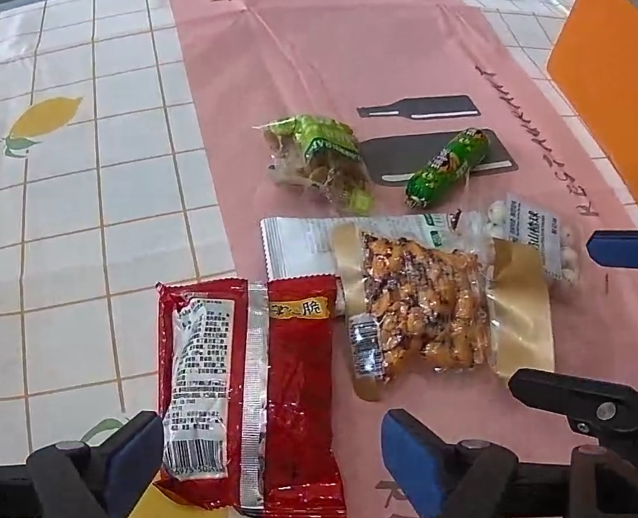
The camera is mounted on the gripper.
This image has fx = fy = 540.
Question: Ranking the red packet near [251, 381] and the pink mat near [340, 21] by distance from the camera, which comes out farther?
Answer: The pink mat

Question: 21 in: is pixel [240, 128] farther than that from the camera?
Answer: No

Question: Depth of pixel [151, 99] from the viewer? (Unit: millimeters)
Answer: About 361 mm

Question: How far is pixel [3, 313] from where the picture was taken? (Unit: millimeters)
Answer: About 255 mm

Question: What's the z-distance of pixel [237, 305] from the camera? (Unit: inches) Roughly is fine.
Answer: About 10 in

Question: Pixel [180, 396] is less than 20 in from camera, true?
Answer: Yes

